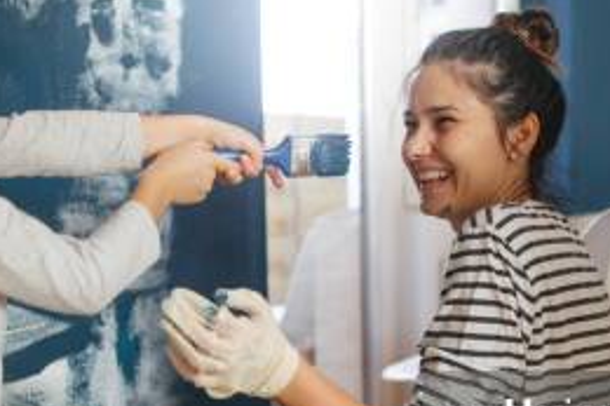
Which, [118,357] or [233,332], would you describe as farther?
[118,357]

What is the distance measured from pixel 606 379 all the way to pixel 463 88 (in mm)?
372

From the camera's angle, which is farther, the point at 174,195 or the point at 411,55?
the point at 411,55

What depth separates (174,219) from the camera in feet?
5.96

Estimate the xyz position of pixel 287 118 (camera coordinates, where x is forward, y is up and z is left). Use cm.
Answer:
(238, 19, 4)

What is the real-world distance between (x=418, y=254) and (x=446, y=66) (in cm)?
166

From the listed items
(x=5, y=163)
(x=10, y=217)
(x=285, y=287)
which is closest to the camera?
(x=10, y=217)

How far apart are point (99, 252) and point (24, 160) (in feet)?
0.79

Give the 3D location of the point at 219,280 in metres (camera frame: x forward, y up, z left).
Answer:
(1.92, -0.15, 0.16)

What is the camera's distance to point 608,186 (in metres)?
3.57

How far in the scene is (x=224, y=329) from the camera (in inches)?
36.7

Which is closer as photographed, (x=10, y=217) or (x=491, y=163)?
(x=10, y=217)

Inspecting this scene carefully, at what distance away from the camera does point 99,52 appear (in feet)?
5.39

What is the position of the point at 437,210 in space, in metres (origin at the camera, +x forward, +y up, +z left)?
(1.28, -0.01, -0.16)

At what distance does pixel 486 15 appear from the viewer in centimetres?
325

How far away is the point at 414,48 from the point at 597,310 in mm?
1855

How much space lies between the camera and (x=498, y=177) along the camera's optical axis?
122cm

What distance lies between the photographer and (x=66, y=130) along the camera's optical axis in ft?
3.71

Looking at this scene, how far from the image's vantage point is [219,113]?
6.22ft

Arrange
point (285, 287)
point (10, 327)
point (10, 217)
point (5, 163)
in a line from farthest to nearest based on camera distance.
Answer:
1. point (285, 287)
2. point (10, 327)
3. point (5, 163)
4. point (10, 217)

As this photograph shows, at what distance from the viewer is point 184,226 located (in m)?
1.84

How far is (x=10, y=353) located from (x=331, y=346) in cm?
124

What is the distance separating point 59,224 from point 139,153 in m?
0.47
